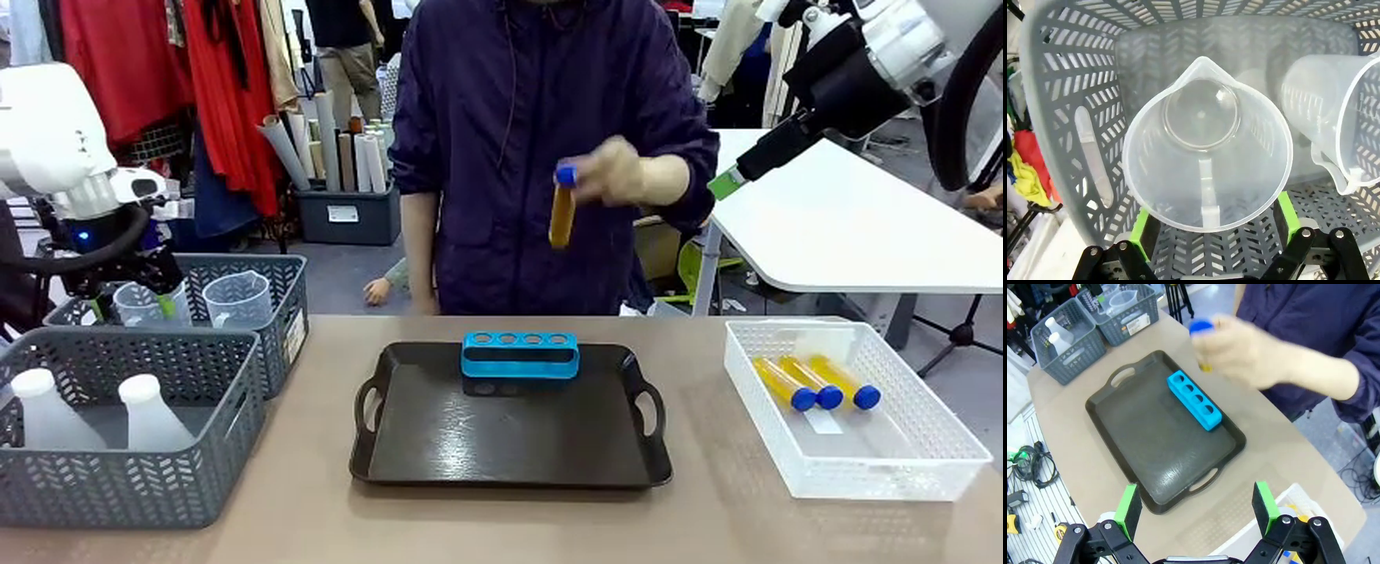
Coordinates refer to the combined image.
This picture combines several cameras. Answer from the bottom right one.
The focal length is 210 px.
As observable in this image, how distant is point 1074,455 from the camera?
0.544 m

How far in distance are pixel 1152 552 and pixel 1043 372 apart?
0.750 metres

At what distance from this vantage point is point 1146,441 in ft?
1.765

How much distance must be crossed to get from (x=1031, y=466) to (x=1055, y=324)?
549 millimetres

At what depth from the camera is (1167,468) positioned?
20.15 inches

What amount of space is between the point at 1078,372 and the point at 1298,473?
739 mm

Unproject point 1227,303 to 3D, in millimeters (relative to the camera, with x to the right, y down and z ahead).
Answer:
(364, -1328, 1983)

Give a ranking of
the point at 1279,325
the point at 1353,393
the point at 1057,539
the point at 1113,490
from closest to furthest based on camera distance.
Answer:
the point at 1353,393, the point at 1279,325, the point at 1113,490, the point at 1057,539

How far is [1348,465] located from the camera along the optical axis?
1298 millimetres

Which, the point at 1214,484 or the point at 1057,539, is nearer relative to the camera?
the point at 1214,484

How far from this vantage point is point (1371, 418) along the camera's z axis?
1.195m

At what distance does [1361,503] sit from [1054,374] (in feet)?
6.522

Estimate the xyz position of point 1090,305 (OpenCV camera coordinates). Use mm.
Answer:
(-438, -517, 711)

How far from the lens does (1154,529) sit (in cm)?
46.6

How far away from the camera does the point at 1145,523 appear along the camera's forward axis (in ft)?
1.549

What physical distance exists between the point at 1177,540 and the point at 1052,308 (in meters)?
1.869

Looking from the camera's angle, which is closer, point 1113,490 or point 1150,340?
point 1113,490

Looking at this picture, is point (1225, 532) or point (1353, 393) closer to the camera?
point (1353, 393)

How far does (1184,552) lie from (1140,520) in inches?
5.30

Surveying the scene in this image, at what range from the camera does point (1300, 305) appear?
0.367 m

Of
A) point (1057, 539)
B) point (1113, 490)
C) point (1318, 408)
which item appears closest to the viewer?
point (1113, 490)

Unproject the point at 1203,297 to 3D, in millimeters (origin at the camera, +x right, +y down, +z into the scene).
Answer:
(106, -1445, 2042)

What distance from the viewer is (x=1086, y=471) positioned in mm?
526
